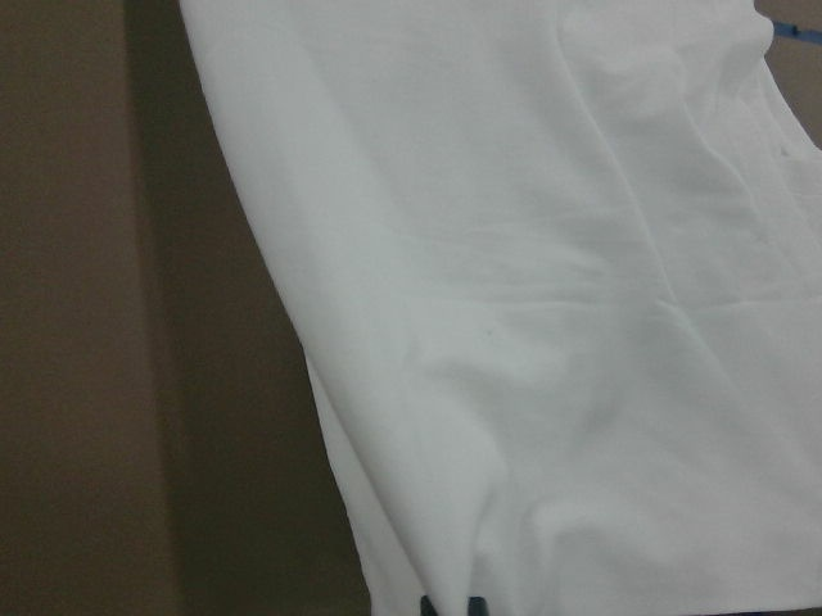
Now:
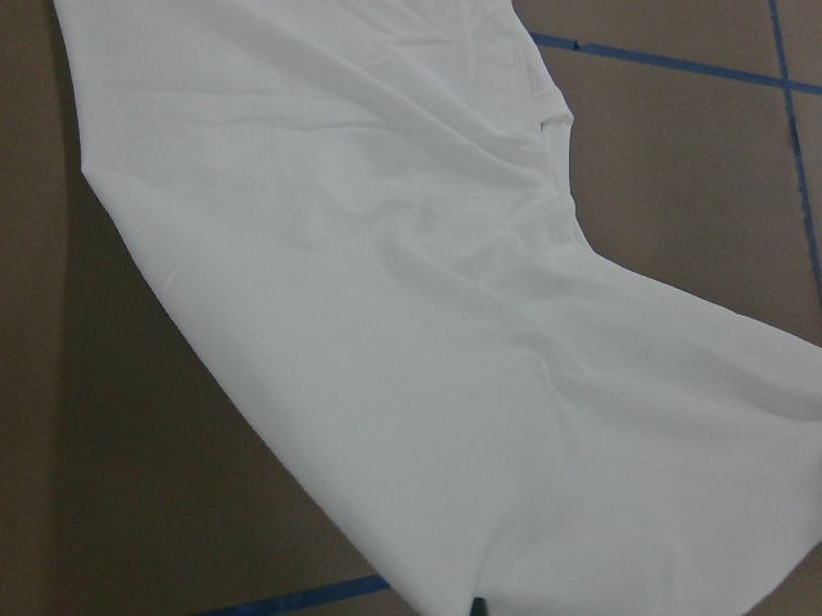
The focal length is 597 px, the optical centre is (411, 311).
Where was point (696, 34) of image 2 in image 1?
out of view
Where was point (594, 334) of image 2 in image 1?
out of view
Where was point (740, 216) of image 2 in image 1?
out of view
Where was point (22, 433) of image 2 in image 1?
out of view
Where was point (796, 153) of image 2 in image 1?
out of view
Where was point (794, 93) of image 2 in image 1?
out of view
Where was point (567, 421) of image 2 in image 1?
out of view
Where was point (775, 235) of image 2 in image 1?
out of view
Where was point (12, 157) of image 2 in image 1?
[56, 177]
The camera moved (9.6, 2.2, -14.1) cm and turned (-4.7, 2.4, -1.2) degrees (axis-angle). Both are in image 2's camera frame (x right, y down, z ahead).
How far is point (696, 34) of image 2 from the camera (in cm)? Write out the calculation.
Match in image 1: out of view, so can't triangulate
Depth by eye ≈ 57.0 cm
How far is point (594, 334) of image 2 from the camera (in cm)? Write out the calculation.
Match in image 1: out of view, so can't triangulate
Depth by eye ≈ 43.9 cm
